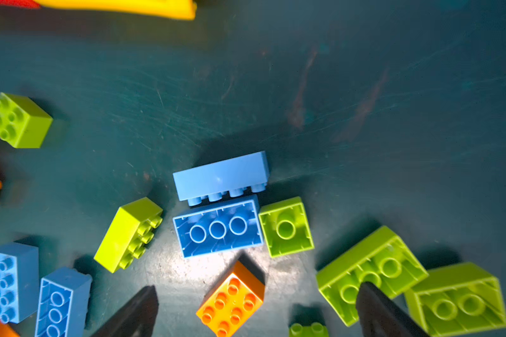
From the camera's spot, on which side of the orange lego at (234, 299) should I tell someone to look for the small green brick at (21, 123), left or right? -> left
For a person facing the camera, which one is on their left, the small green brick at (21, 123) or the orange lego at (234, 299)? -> the orange lego
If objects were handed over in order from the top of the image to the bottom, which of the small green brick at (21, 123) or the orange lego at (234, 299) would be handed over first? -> the small green brick
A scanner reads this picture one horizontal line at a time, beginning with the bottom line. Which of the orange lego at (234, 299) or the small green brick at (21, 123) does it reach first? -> the orange lego
